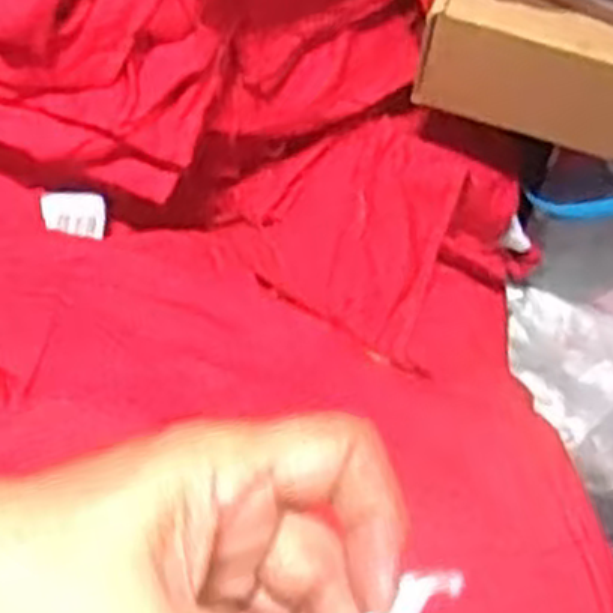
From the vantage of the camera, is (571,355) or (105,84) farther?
(571,355)

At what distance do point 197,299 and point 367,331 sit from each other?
0.382 feet

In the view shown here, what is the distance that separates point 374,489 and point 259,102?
0.320 m

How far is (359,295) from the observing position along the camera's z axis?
0.646 m

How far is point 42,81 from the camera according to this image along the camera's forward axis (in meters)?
0.523

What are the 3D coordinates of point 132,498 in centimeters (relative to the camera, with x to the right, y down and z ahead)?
(-4.0, 4.4, 27.5)

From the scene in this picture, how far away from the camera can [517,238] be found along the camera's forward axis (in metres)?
0.691

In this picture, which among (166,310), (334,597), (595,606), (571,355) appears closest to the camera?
(334,597)

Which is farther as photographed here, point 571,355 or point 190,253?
point 571,355

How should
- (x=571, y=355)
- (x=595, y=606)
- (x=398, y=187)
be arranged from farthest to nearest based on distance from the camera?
(x=571, y=355) > (x=398, y=187) > (x=595, y=606)

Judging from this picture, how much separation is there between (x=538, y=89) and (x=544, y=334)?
22.5 centimetres

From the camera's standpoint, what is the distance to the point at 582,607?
0.498m

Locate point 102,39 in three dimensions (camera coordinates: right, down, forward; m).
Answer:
(-0.090, -0.117, 0.507)

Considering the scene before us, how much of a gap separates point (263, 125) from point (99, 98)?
87 mm

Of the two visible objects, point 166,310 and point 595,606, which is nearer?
point 595,606

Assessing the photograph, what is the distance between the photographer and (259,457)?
28.5 centimetres

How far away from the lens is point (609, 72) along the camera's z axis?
534 millimetres

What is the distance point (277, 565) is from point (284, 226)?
0.364 meters

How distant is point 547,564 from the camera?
496 millimetres

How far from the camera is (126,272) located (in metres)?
0.573

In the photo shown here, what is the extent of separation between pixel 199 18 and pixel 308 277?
184 millimetres

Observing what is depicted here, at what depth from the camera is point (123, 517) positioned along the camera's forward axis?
273 millimetres

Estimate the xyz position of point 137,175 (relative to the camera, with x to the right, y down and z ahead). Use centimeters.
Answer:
(-8.2, -6.4, 56.7)
